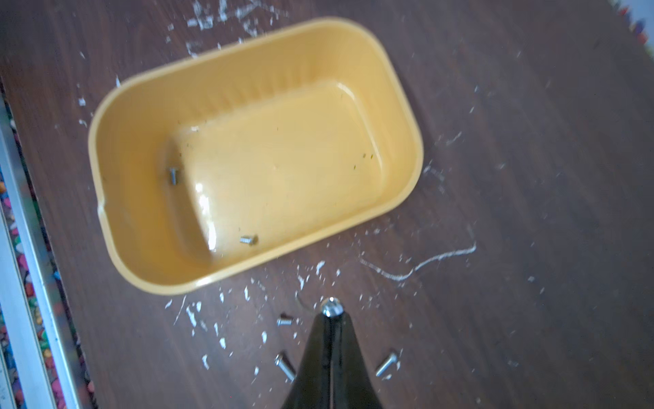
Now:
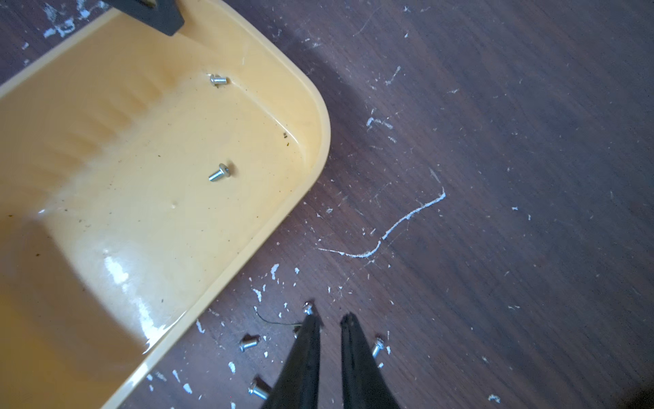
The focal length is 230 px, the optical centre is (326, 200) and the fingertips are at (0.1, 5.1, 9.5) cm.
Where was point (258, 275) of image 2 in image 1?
[305, 266]
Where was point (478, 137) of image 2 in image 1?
[513, 210]
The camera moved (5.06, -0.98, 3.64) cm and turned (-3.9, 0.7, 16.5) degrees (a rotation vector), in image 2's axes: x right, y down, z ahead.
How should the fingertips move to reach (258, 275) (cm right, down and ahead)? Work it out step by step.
In image 1: (305, 266)
Lens distortion: small
Corrected for the turn = (305, 266) rotated by (3.9, -0.7, -16.5) degrees = (320, 253)
Disparity in x = 320 - 258 = 62 px
Pixels from centre = 320 - 326 = -6 px
Depth = (focal length × move right - pixels from centre × move ahead) / disparity = (230 × 5.06 - (-6) × 3.64) / 62 = (1163.8 - (-21.84)) / 62 = 1185.64 / 62 = 19.1 cm
Right of the camera ≈ -5.6 cm
Down from the camera ≈ 5.8 cm
Offset = (right, down, depth) - fingertips = (-5.6, 5.8, 19.1) - (0.1, 5.1, 9.5) = (-5.7, 0.7, 9.6) cm
If I closed now, would that point be between the fingertips? no
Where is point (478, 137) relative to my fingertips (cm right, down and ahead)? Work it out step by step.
In image 1: (513, 210)
Lens distortion: small
Corrected for the turn = (513, 210) rotated by (3.9, -0.7, -16.5) degrees = (503, 142)
Disparity in x = 503 - 478 = 25 px
Pixels from centre = 503 - 326 = 177 px
Depth = (focal length × move right - pixels from centre × move ahead) / disparity = (230 × 5.06 - 177 × 3.64) / 25 = (1163.8 - 644.28) / 25 = 519.52 / 25 = 20.8 cm
Right of the camera ≈ 13.7 cm
Down from the camera ≈ -5.3 cm
Offset = (right, down, depth) - fingertips = (13.7, -5.3, 20.8) - (0.1, 5.1, 9.5) = (13.6, -10.4, 11.3) cm
If I closed now, would that point be between the fingertips? no
